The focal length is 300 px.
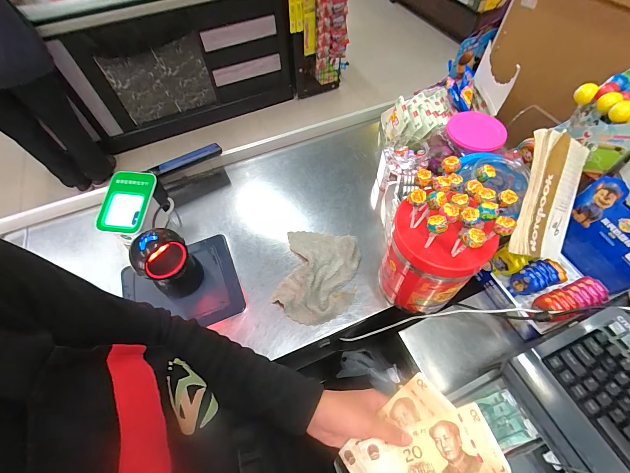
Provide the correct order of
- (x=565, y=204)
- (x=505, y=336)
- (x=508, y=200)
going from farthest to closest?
(x=505, y=336)
(x=565, y=204)
(x=508, y=200)

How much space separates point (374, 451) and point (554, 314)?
363 mm

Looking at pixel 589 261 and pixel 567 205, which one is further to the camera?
pixel 589 261

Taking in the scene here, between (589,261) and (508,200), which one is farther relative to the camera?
(589,261)

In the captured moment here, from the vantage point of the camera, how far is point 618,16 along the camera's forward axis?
1.819ft

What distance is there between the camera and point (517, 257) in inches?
20.83

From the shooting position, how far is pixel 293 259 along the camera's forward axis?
0.651 meters

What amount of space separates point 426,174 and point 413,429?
12.62 inches

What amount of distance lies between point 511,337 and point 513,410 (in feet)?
0.541

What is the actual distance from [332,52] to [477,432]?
237.4 cm

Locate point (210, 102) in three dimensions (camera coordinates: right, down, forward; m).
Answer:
(-0.743, -0.951, 2.112)

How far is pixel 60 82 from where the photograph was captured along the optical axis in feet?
4.849

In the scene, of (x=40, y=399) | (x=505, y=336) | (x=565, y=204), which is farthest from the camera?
(x=505, y=336)

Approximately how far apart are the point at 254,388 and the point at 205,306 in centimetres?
29.6

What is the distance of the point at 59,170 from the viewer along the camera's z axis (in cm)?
169.1

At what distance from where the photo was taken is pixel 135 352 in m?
0.251

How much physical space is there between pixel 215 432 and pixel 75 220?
2.269ft

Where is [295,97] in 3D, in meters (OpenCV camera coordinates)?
(-0.160, -1.117, 2.390)

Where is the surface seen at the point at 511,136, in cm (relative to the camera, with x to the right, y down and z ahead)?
(46.2, -23.4, 69.5)

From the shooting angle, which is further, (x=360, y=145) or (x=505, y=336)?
(x=360, y=145)

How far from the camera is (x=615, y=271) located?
54.6cm

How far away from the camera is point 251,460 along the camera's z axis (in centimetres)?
32.1

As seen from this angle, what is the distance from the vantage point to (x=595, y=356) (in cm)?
40.1
